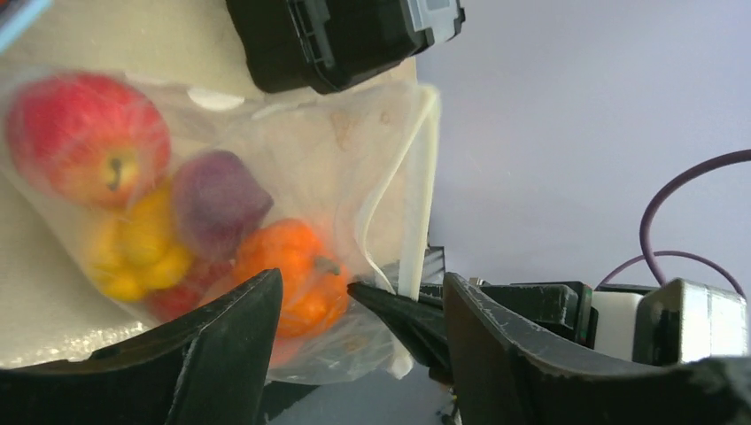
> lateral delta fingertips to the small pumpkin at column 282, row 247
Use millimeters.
Roughly 50 millimeters to the left for the small pumpkin at column 282, row 247.
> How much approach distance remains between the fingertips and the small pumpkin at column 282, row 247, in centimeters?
Roughly 5.3 centimeters.
